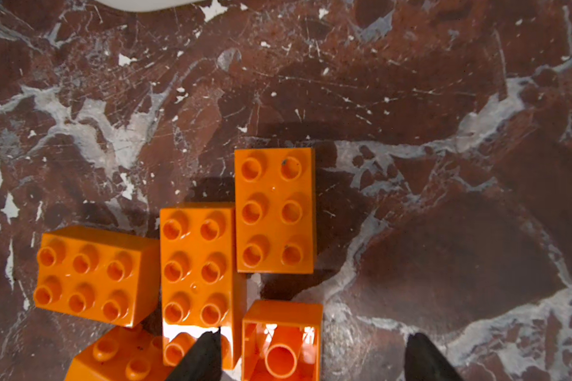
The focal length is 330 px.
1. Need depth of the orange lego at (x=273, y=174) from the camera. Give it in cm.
13.4
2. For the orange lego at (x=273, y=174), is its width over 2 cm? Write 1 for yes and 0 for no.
1
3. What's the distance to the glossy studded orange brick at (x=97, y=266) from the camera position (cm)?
14.3
